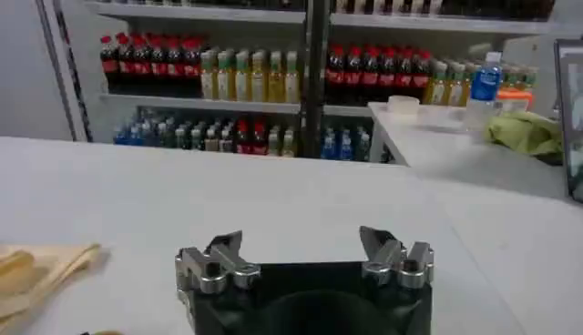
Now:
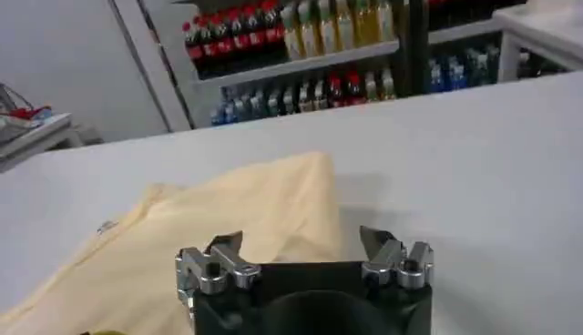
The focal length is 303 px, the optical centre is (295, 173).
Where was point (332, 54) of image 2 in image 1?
[242, 102]
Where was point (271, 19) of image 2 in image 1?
[192, 57]
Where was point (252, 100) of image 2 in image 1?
[160, 125]
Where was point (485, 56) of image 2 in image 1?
[367, 136]
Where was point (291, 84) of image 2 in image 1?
[204, 119]
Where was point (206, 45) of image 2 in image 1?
[122, 62]
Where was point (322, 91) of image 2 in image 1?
[229, 132]
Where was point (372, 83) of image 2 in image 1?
[274, 135]
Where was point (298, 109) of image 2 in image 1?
[203, 144]
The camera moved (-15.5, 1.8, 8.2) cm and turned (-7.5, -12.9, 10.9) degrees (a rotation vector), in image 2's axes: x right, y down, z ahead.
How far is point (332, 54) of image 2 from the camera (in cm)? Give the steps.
Same point in image 1: (242, 102)
Lens distortion: small
Without the rotation = (242, 102) rotated by (7.5, 12.9, -10.9) degrees = (293, 66)
Disparity in x = 293 − 332 = -39 px
Pixels from centre = 293 − 295 = -2 px
Depth = (focal length × move right − pixels from centre × move ahead) ÷ disparity = (303 × (-15.5) − (-2) × 8.2) ÷ (-39) = (-4696.5 − (-16.4)) ÷ (-39) = -4680.1 ÷ (-39) = 120.0 cm
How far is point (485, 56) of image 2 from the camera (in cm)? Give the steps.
Same point in image 1: (367, 136)
Lens distortion: small
Without the rotation = (367, 136) rotated by (7.5, 12.9, -10.9) degrees = (434, 68)
Disparity in x = 434 − 485 = -51 px
Pixels from centre = 434 − 295 = 139 px
Depth = (focal length × move right − pixels from centre × move ahead) ÷ disparity = (303 × (-15.5) − 139 × 8.2) ÷ (-51) = (-4696.5 − 1139.8) ÷ (-51) = -5836.3 ÷ (-51) = 114.4 cm
